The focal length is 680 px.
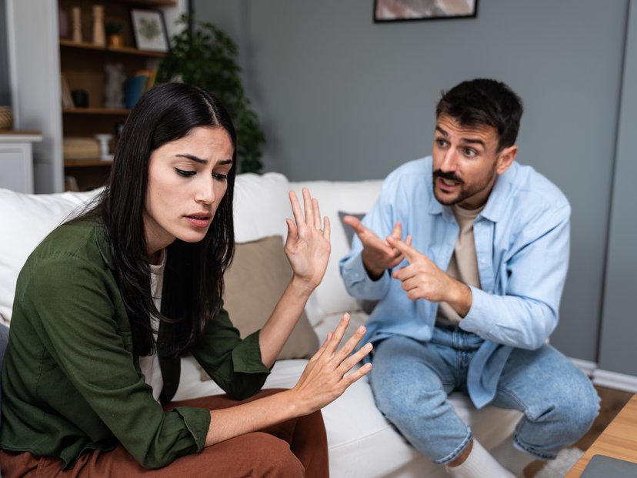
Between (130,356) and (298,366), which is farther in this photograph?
(298,366)

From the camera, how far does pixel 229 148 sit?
1.16 metres

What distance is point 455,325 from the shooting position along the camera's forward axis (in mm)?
1851

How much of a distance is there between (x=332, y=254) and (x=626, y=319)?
1.34 metres

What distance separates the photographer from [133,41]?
4.33m

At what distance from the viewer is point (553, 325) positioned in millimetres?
1707

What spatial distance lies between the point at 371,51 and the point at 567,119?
3.55ft

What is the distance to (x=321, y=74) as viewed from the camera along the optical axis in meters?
3.71

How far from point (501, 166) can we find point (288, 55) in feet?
7.55

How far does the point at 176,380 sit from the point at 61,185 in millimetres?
2495

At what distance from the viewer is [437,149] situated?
1765mm

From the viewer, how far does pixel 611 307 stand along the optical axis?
9.30 feet

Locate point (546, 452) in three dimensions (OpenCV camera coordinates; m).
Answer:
(0.59, 0.55, 1.74)

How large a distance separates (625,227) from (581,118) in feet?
1.67

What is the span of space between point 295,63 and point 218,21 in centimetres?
57

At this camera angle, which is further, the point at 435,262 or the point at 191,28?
the point at 191,28

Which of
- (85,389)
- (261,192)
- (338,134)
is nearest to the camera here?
(85,389)

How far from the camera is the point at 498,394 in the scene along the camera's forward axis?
176 centimetres

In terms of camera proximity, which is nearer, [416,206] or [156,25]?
[416,206]

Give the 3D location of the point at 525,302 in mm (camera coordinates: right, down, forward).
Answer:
(508, 157, 1663)

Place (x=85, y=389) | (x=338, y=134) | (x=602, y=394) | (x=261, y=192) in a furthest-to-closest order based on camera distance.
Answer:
(x=338, y=134), (x=602, y=394), (x=261, y=192), (x=85, y=389)

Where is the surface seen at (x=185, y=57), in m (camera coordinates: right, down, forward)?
(-0.72, -0.99, 3.69)

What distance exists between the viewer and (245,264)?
6.30 feet
